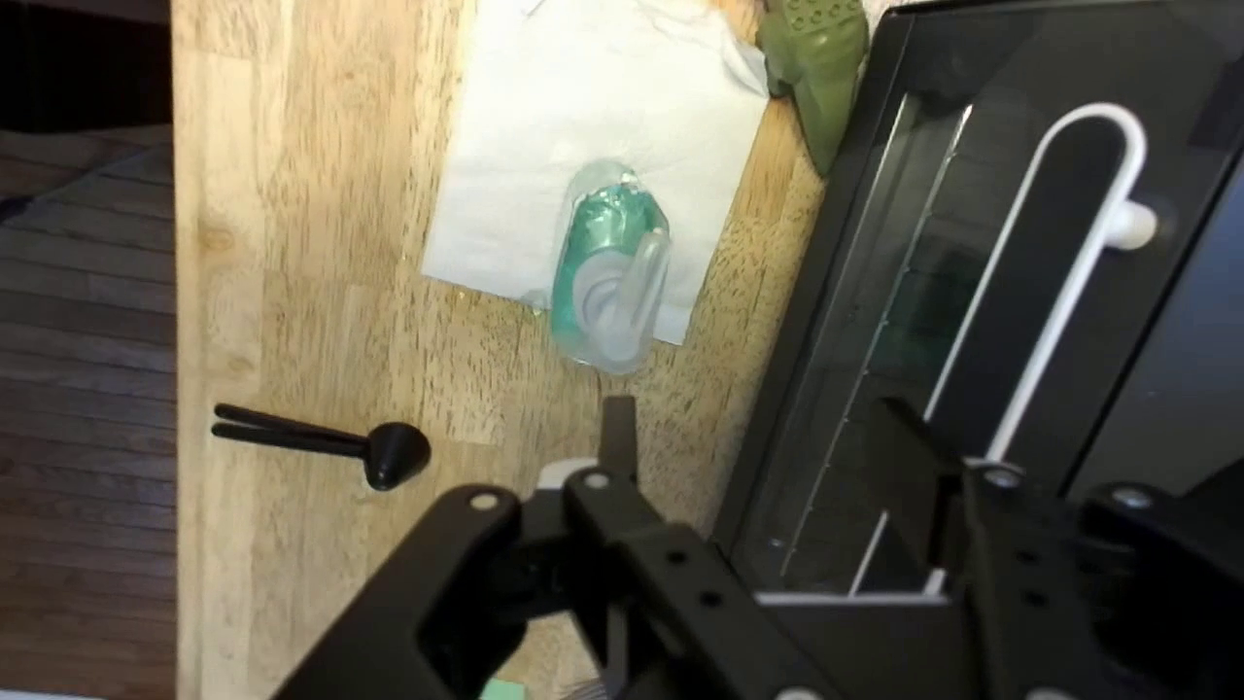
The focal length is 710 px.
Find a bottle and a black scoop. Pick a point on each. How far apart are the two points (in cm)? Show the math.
Bottle: pixel (604, 283), depth ≈ 24.4 cm
Black scoop: pixel (397, 452), depth ≈ 38.8 cm
Gap in the image plane ≈ 14.0 cm
Depth gap = 38.8 − 24.4 = 14.4 cm
Distance = √(gap in the image plane² + depth gap²) = √(14.0² + 14.4²) = 20.1 cm
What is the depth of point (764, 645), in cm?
7.7
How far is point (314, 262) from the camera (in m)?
0.37
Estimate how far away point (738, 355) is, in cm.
40.5
